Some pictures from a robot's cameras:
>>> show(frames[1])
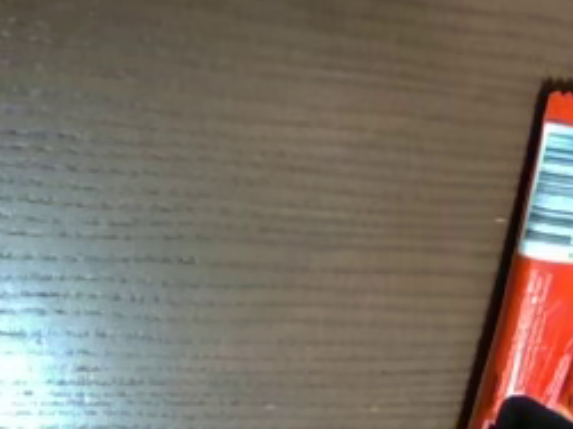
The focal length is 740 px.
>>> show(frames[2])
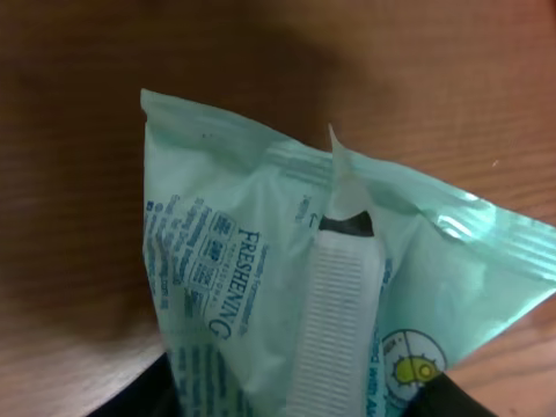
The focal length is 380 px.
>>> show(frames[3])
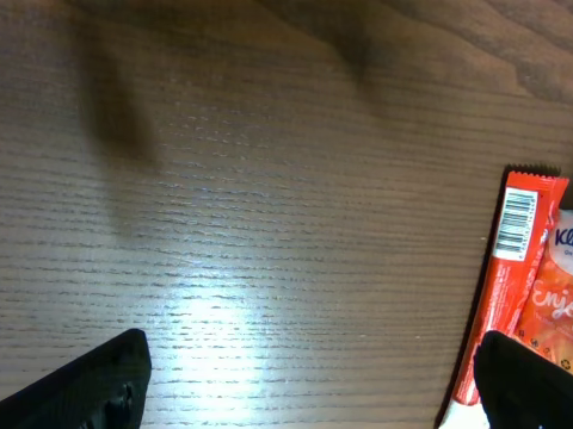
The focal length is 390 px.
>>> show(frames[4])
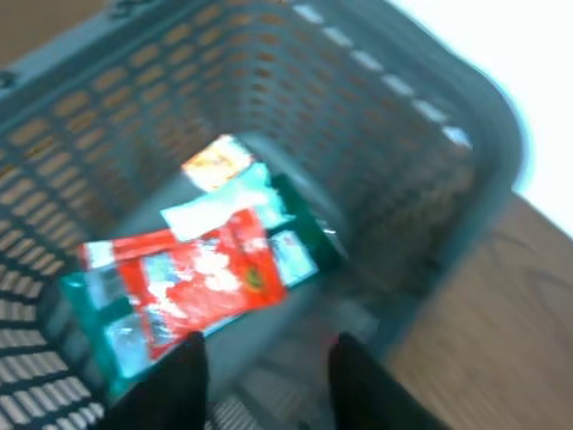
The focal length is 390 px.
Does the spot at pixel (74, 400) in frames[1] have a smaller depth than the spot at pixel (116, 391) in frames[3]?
No

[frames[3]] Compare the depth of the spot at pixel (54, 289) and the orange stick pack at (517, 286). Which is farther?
The orange stick pack at (517, 286)

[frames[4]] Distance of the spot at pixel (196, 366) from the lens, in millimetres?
92mm

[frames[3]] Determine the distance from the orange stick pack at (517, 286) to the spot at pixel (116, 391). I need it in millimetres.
178mm

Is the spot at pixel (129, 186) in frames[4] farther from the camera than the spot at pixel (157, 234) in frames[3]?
Yes

